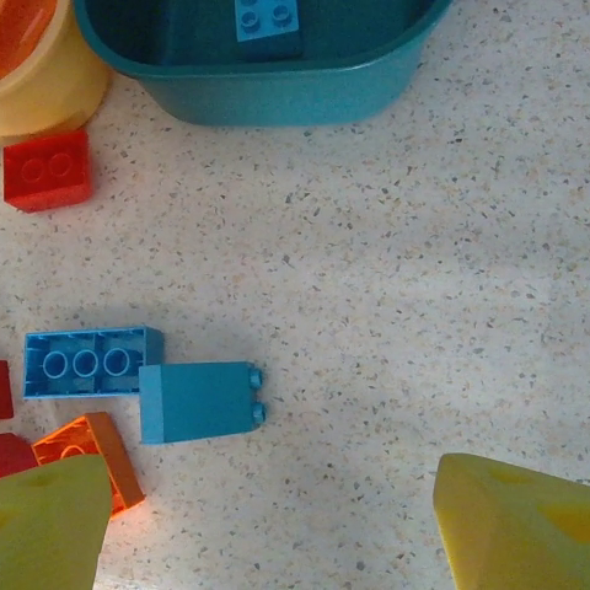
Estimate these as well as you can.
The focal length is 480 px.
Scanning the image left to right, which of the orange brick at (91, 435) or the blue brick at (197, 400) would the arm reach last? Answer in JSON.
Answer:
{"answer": "the blue brick"}
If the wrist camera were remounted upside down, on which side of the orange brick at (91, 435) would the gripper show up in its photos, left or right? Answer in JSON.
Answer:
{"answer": "left"}
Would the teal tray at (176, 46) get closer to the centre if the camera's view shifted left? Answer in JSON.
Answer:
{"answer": "yes"}
